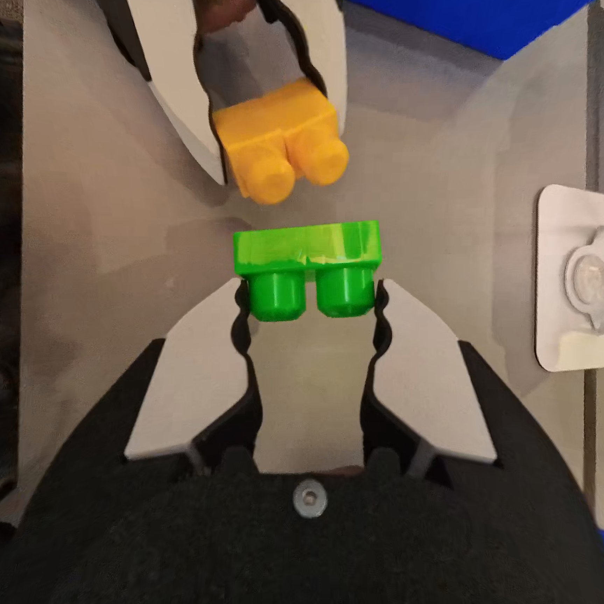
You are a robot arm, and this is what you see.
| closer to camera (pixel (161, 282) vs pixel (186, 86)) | Pixel (186, 86). |
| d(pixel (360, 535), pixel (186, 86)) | 18.4 cm. |
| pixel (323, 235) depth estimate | 12.0 cm. |
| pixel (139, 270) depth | 21.5 cm. |
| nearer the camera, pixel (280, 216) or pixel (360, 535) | Pixel (360, 535). |
